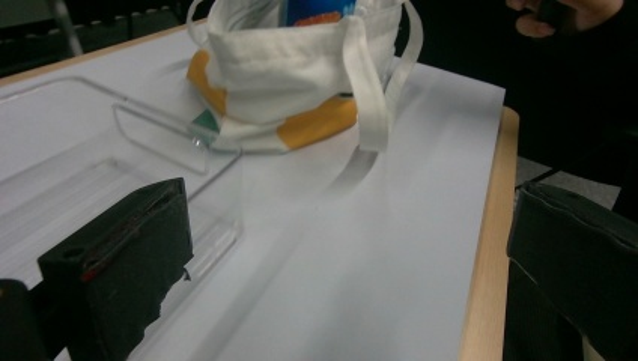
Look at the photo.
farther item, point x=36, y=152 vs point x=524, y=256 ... point x=36, y=152
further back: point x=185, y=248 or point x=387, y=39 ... point x=387, y=39
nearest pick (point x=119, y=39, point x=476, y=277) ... point x=476, y=277
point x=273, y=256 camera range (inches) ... 9
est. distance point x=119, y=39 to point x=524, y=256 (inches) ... 95
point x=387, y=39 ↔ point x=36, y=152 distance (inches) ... 14
